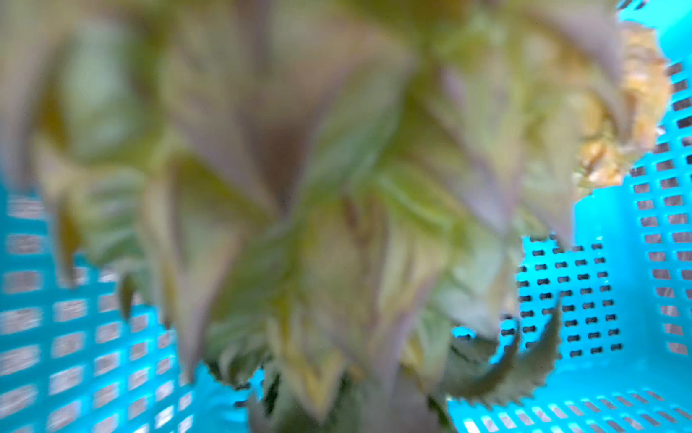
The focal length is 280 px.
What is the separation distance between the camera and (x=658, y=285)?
0.579 feet

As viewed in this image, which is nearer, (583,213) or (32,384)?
(32,384)

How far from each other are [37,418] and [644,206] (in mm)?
314

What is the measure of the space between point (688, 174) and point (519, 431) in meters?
0.171

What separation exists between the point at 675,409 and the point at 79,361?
0.289 meters

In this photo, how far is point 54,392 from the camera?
0.329 feet

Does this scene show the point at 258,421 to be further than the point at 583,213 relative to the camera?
No

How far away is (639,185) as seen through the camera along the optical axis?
7.08 inches

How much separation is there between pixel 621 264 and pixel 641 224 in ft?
0.094

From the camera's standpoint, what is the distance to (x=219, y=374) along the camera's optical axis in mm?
66

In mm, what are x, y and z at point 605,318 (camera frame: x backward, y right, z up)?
(-191, 179, -66)

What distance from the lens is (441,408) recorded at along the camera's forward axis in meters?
0.074

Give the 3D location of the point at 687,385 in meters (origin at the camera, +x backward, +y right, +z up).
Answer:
(-0.164, 0.203, -0.093)

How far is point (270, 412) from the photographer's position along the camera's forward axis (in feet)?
0.231

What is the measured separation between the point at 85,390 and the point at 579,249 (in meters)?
0.278

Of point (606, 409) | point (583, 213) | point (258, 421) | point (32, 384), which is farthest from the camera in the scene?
point (583, 213)

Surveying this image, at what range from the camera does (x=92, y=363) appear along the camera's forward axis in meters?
0.114

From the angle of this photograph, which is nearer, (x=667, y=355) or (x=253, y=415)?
(x=253, y=415)

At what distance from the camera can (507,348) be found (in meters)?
0.075

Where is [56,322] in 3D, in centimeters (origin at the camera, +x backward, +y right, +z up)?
(-10.4, -10.1, -3.4)

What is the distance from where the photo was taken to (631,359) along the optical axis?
18.5cm

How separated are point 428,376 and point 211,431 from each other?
0.152m

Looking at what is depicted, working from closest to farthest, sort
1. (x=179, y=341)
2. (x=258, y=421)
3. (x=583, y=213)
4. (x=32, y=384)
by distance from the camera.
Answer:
1. (x=179, y=341)
2. (x=258, y=421)
3. (x=32, y=384)
4. (x=583, y=213)
